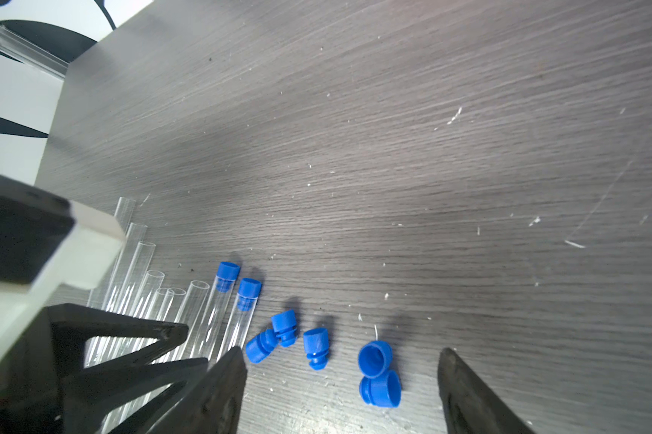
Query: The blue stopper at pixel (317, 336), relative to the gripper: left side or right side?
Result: Left!
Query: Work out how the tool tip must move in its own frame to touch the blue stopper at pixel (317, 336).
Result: Left: 2.0 cm / down: 4.5 cm / forward: 4.6 cm
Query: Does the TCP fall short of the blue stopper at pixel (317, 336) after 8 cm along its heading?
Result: no
